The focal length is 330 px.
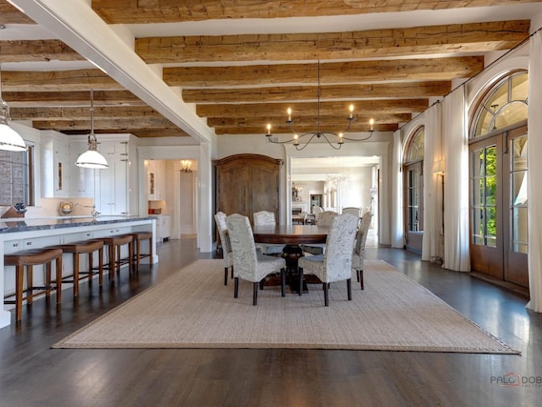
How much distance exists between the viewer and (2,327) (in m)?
2.85

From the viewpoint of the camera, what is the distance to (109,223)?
4.55 m

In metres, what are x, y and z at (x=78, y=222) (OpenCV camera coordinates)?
(-2.28, 0.23, 3.97)

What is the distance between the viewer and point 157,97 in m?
4.39

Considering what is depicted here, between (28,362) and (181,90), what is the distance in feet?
14.5

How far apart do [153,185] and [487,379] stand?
370 inches

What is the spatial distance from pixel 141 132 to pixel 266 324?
683 cm

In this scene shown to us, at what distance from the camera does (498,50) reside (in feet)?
12.6

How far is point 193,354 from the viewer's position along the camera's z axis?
7.56 feet

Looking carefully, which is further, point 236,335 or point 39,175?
point 39,175

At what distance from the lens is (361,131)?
7750mm

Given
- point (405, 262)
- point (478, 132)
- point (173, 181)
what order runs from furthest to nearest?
point (173, 181), point (405, 262), point (478, 132)

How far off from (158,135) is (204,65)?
4083 mm

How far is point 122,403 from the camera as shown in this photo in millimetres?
1757

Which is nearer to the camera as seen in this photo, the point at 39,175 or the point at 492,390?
the point at 492,390

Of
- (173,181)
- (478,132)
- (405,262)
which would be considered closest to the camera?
(478,132)

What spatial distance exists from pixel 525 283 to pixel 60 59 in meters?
6.02

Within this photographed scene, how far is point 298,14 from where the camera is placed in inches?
119

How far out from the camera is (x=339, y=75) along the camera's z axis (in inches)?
180

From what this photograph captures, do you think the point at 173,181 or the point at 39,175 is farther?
the point at 173,181

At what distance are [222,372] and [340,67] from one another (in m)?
4.08

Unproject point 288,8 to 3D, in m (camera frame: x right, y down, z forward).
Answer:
(0.15, -1.73, 2.93)

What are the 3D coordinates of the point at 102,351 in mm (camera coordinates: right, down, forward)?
(-1198, 1050, 2373)
